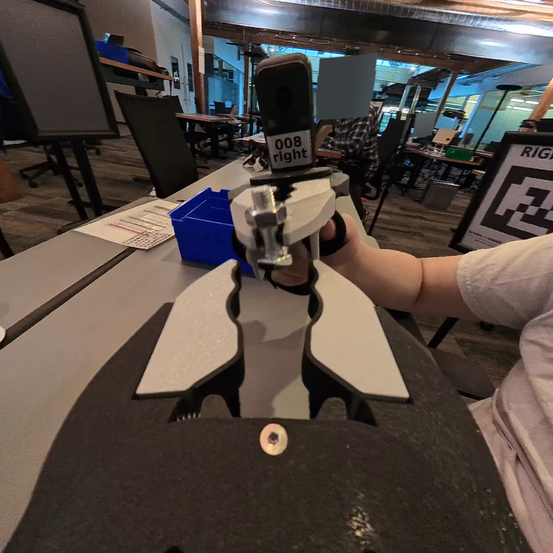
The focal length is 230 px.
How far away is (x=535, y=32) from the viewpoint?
3.85 metres

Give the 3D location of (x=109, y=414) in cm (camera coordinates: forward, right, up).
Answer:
(5.6, -4.1, -3.3)

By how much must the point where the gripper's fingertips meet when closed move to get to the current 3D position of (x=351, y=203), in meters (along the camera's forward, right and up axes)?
(0.978, 0.365, 0.345)

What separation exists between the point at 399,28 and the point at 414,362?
6682 mm

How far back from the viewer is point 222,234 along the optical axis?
43.6 cm

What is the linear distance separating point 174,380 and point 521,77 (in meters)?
8.32

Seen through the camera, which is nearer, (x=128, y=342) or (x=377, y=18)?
(x=128, y=342)

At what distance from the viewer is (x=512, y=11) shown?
368.1 cm

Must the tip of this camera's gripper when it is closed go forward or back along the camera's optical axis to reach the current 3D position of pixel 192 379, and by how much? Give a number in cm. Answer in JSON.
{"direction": "back", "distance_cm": 7.9}

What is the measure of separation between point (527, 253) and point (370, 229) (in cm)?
192.1

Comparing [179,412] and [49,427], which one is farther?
[49,427]

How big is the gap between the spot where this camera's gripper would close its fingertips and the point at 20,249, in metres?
2.30

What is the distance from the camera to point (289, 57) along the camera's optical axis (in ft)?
0.55

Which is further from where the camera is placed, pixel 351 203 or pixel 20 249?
pixel 20 249

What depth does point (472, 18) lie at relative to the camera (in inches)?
152.02

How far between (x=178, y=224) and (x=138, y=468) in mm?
446

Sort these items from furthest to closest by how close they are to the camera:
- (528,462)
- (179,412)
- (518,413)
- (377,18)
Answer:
(377,18) > (518,413) > (528,462) > (179,412)

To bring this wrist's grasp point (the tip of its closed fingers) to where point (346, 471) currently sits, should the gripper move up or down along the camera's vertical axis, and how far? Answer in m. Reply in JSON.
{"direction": "down", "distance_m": 0.046}

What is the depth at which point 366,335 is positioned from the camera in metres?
0.08

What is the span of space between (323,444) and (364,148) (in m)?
2.15

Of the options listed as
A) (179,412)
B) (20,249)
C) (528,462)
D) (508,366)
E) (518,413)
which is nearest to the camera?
(179,412)

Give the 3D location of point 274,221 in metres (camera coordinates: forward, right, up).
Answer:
(0.101, -0.001, 0.024)

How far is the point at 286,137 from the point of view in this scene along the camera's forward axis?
20.6 centimetres

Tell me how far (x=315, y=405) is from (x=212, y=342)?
0.825ft

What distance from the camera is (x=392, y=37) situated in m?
4.42

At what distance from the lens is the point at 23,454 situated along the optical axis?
20.8 cm

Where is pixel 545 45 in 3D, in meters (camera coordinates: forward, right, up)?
(4.139, 4.807, 4.113)
